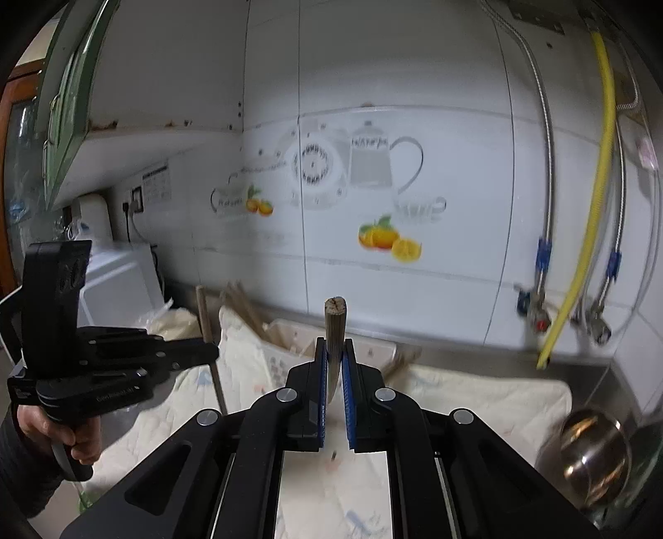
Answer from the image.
### Which of the spot at pixel (401, 182) and the spot at pixel (295, 325) is at the front, depth-wise?
the spot at pixel (401, 182)

### Estimate how far the spot at pixel (295, 325) lies from the spot at pixel (285, 335) in the physical scene. [centimeters] Round it. Say it as you would aloud.
three centimetres

### How far off is the spot at pixel (285, 335) from whoever took this picture? [centimeters] Round it. Say it as you would aloud.
forty-one centimetres

### Depth of the spot at pixel (269, 337) from the viewer? [centimeters] Round it. Say it as you would aloud.
thirty-six centimetres

### How far is it from the spot at pixel (269, 337) over to the spot at pixel (401, 182)? [centimeters] Round it. Say it as you would aloud.
twenty-nine centimetres

### Okay, how far behind the spot at pixel (269, 112) does the spot at pixel (175, 212) sit? [centimeters] Round it. Say it as you would aloud.
nineteen centimetres

### Find the real distance, not the image one, between the spot at pixel (175, 212) and the spot at pixel (177, 242). [centimeters] Round it. Say it as you would aloud.
eight centimetres

